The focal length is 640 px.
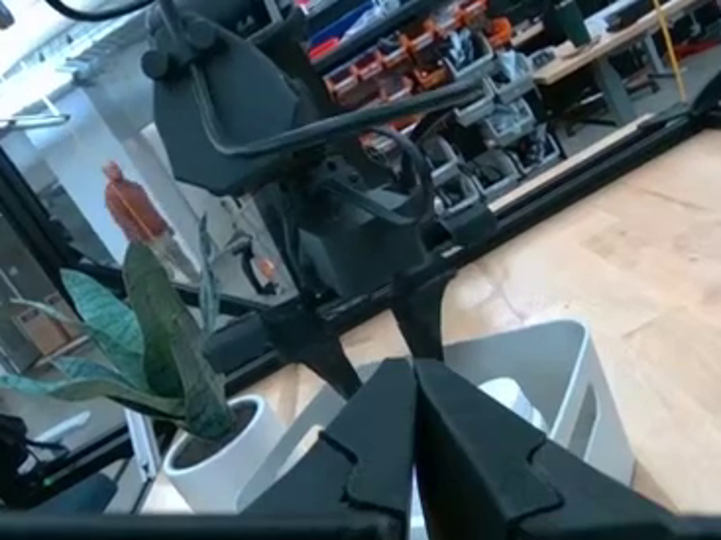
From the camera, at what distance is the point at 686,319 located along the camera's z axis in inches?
17.03

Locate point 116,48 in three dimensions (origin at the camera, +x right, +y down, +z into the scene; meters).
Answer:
(-1.773, -1.613, 4.566)

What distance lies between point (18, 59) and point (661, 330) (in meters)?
4.811

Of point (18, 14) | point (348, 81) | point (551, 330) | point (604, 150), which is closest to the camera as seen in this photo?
point (551, 330)

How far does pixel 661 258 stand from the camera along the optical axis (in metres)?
0.525

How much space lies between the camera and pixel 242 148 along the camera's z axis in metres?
0.273

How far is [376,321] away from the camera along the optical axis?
0.758m

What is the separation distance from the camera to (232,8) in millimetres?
338

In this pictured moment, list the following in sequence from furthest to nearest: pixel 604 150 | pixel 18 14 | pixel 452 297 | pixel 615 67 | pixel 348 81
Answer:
pixel 18 14 → pixel 615 67 → pixel 348 81 → pixel 604 150 → pixel 452 297

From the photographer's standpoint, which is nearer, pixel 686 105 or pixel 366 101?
pixel 686 105

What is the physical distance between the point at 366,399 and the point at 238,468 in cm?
40.4

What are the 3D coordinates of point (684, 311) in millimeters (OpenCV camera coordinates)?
(224, 29, 443)

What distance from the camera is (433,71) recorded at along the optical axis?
7.284 ft

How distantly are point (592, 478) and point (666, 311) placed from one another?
17.11 inches

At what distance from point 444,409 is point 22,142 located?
521.1 centimetres

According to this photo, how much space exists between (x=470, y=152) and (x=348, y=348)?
5.902ft

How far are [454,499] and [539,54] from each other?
2.621 metres

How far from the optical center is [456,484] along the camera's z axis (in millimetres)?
76

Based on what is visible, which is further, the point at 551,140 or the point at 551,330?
the point at 551,140

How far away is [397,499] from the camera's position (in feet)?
0.199

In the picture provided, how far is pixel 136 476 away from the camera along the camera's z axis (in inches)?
29.48

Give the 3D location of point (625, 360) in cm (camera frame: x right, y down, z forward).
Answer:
(17.8, 6.1, 43.0)

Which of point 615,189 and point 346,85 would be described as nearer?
point 615,189
